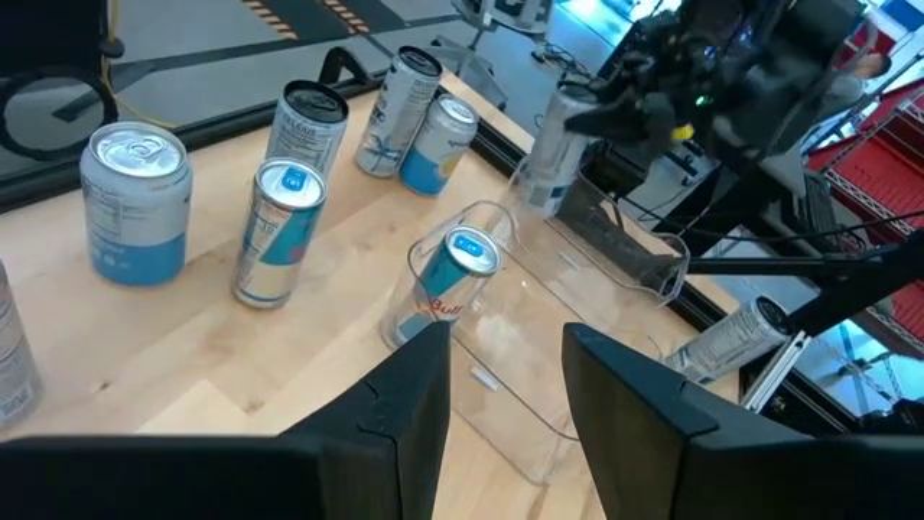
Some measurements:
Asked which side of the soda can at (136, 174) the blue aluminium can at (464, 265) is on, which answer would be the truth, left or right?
Right.
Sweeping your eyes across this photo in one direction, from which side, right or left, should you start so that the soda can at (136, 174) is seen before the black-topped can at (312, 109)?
Left.
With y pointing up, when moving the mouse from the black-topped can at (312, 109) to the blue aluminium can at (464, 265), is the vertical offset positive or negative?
Negative.
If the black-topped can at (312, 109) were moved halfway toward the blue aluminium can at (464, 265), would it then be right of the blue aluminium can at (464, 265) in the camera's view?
No.
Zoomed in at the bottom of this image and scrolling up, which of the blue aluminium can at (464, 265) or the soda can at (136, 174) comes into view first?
The blue aluminium can.
